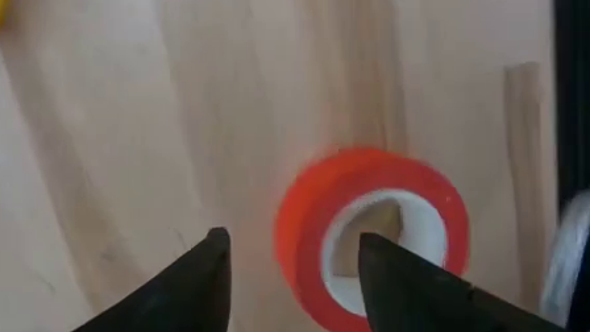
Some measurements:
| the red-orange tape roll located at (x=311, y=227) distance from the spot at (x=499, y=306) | 5.8cm |
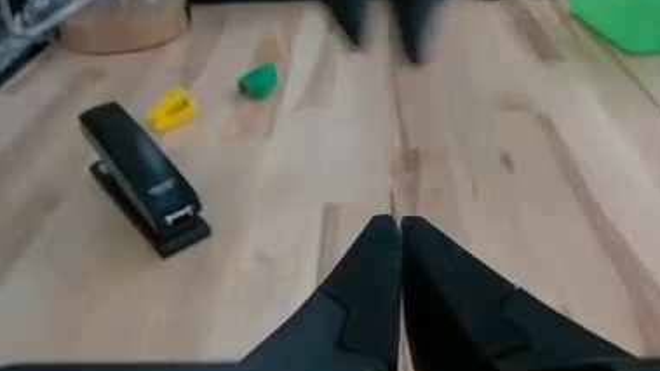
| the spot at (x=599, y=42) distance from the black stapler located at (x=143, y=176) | 46.2cm |
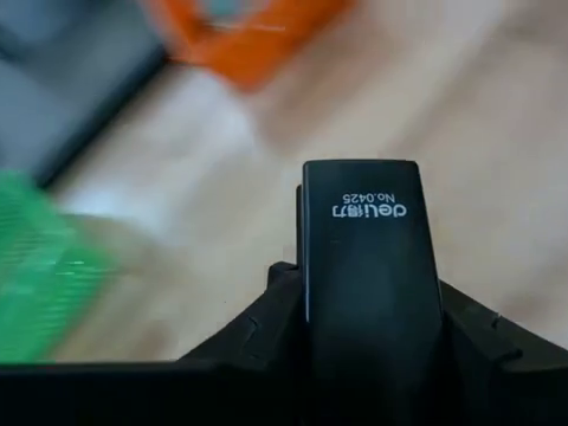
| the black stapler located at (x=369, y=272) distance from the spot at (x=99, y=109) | 36.0cm |
